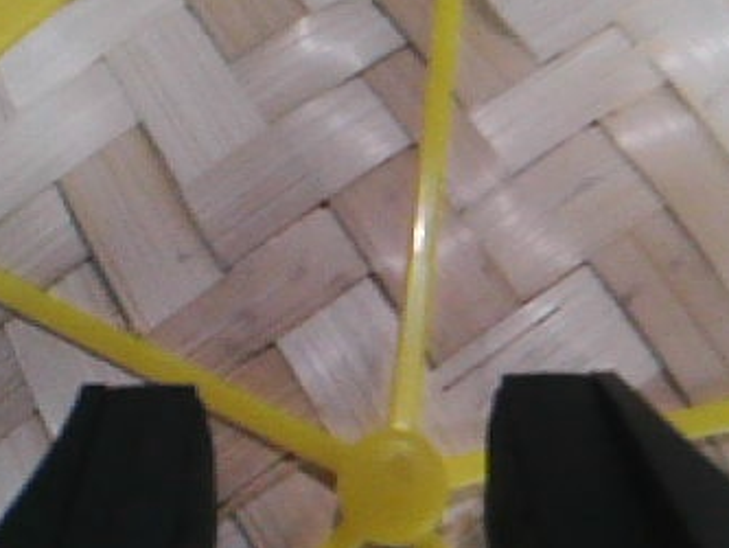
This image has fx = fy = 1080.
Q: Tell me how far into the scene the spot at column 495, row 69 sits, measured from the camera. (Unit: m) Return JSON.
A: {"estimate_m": 0.158}
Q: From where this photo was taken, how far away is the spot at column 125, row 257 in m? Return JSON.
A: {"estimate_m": 0.156}
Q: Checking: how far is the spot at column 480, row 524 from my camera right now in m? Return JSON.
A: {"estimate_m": 0.144}
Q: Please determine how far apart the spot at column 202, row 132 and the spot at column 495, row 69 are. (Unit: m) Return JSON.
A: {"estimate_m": 0.045}
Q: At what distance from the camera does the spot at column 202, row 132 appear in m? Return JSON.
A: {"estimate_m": 0.159}
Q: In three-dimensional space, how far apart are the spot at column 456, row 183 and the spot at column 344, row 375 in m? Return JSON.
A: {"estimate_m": 0.032}
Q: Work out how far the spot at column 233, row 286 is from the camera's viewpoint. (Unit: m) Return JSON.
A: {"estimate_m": 0.153}
